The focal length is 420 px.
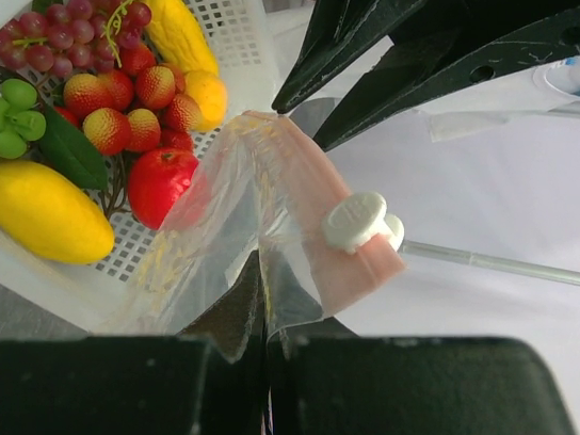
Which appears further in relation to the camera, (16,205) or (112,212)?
(112,212)

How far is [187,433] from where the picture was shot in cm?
3.2

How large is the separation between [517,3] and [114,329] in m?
0.325

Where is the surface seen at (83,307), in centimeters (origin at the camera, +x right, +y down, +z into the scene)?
(-15.2, 6.6, 30.1)

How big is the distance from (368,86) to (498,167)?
748 mm

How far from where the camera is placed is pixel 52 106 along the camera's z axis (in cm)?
33.9

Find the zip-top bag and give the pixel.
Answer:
(223, 220)

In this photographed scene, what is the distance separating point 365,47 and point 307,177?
0.291 feet

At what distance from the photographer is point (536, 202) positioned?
0.795 metres

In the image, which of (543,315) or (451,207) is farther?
(451,207)

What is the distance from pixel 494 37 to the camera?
0.545ft

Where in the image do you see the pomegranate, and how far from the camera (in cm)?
(152, 181), 36.1 cm

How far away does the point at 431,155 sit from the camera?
35.48 inches

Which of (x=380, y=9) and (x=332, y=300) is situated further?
(x=380, y=9)

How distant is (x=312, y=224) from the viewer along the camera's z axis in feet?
0.322

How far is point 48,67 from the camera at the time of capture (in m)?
0.306

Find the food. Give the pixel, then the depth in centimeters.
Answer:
(143, 131), 36.1 centimeters

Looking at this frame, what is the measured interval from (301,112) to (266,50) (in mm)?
368

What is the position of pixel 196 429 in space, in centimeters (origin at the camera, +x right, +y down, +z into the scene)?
(-0.8, 1.7, 3.4)

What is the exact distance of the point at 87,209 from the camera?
0.331m
